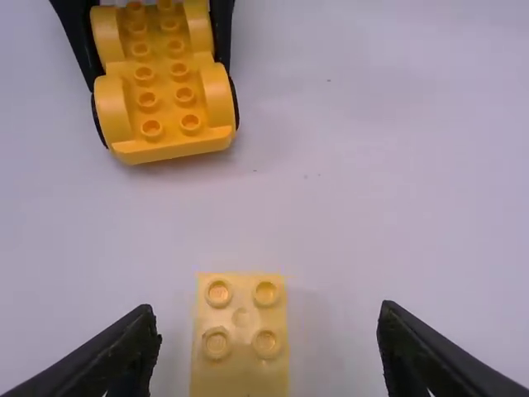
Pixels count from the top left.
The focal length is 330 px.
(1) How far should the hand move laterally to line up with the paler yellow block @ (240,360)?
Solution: left 0.9 cm
